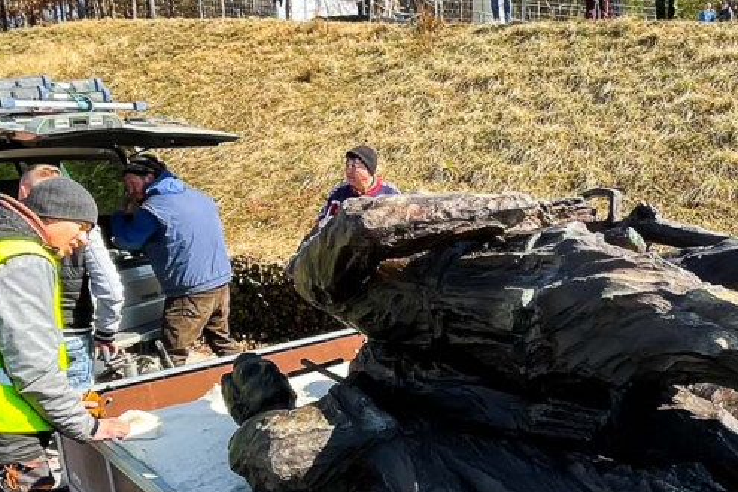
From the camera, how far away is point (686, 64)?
12.1m

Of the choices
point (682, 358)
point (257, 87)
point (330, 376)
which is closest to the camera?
point (682, 358)

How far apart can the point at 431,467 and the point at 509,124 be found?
10.2 metres

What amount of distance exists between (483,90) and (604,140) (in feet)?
10.1

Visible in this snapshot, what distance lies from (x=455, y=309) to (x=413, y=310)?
0.22m

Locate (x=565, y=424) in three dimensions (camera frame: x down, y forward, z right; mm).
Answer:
(553, 2528, 609)

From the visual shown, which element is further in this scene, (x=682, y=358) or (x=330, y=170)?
(x=330, y=170)

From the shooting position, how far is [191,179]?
584 inches

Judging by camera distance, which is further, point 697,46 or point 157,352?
point 697,46

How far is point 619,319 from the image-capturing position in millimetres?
2261

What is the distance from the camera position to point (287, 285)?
314 inches

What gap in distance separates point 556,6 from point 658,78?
11.7 meters

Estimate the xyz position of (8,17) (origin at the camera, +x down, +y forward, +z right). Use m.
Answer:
(-7.23, 30.60, -11.30)

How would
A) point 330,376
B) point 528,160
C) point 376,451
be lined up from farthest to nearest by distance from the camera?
point 528,160 → point 330,376 → point 376,451

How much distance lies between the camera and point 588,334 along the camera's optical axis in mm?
2343

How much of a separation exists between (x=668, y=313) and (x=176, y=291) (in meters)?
4.16

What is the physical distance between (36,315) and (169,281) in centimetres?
261

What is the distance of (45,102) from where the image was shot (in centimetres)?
630

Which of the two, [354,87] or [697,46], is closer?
[697,46]

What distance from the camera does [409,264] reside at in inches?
115

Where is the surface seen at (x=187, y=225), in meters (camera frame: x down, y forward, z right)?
(-0.11, 5.71, -1.12)

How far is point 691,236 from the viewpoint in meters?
2.81

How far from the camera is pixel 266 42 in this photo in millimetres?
18598
